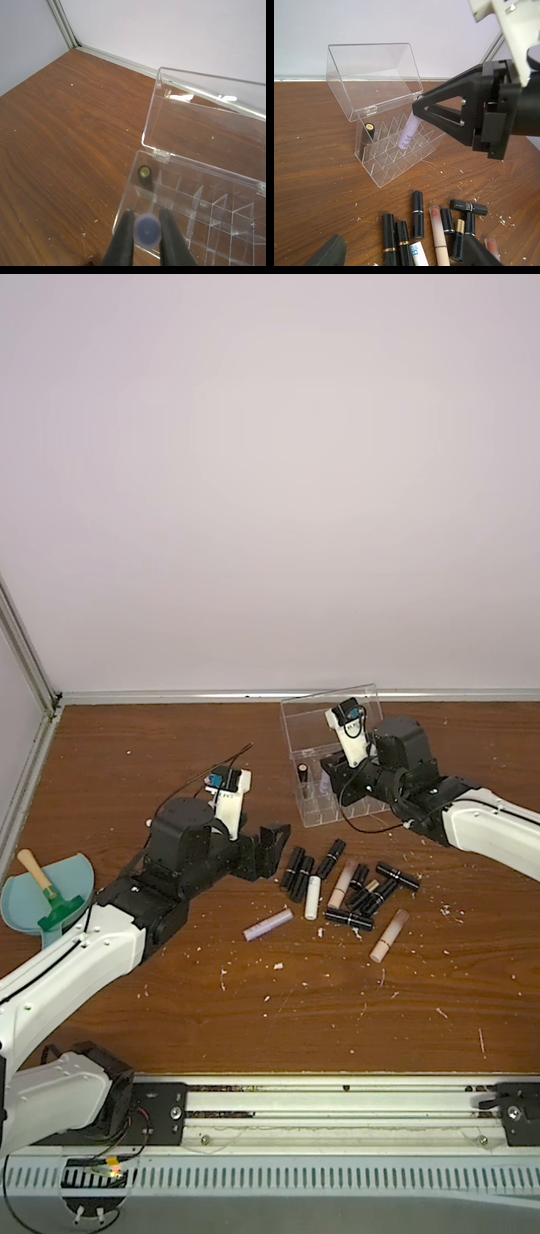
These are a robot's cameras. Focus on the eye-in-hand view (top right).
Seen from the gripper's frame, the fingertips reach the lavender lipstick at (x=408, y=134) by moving 10 mm right, 5 mm up and 149 mm forward.
